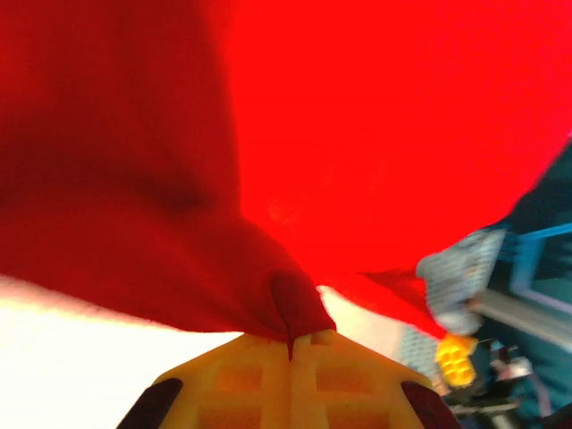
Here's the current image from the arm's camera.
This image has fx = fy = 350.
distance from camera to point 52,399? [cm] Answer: about 21.0 centimetres
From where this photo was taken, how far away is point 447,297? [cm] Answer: about 61.1 centimetres
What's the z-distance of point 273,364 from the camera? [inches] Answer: about 2.7 inches
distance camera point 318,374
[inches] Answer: about 2.7 inches
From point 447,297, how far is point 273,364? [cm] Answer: about 62.6 centimetres
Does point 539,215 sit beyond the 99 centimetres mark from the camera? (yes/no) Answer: no
